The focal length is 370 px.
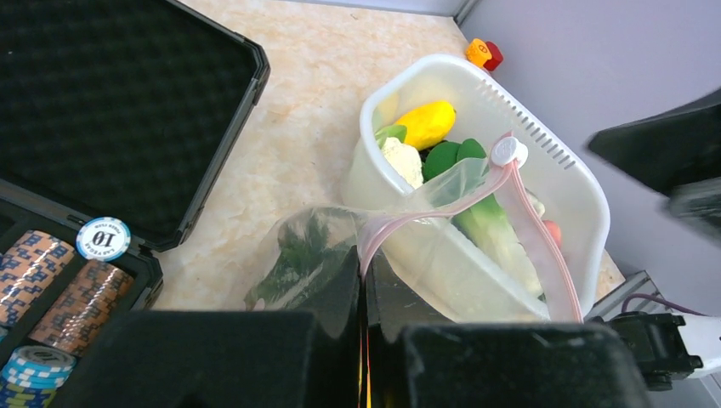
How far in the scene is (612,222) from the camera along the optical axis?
29.95 inches

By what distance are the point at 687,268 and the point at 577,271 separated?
37.9cm

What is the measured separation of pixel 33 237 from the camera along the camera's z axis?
29.0cm

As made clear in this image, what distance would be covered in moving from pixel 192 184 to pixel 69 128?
117 millimetres

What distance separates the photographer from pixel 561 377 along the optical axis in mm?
30

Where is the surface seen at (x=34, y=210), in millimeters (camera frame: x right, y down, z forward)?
(-284, 5, 311)

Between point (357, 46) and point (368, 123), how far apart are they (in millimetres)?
368

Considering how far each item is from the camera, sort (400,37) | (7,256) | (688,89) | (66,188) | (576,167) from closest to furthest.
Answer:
(7,256)
(66,188)
(576,167)
(688,89)
(400,37)

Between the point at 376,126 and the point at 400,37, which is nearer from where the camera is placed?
the point at 376,126

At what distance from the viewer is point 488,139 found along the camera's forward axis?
0.59 m

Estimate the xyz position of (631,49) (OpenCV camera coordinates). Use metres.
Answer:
(0.485, -0.283, 0.665)

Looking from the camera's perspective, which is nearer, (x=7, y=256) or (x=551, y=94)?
(x=7, y=256)

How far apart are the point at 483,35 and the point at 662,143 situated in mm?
801

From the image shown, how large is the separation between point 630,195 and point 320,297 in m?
0.83

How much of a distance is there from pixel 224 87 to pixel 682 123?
0.35 metres

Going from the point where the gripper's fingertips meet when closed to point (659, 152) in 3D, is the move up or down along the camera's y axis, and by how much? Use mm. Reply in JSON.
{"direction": "up", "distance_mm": 50}

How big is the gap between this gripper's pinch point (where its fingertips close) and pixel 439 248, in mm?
241

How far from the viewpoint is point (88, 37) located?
0.32m

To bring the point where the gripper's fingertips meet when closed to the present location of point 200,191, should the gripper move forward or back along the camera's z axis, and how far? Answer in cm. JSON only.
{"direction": "forward", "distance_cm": 18.5}

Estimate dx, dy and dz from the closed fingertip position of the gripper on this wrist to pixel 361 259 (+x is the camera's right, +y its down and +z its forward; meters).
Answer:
(-0.002, -0.001, -0.025)

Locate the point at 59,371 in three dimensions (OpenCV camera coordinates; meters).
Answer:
(-0.226, 0.123, 0.268)

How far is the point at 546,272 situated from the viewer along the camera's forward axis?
16.9 cm

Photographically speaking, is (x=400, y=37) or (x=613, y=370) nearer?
(x=613, y=370)

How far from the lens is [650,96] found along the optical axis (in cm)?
65.7

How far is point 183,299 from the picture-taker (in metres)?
0.38

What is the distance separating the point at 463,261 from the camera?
36.9 centimetres

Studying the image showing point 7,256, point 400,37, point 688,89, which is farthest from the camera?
point 400,37
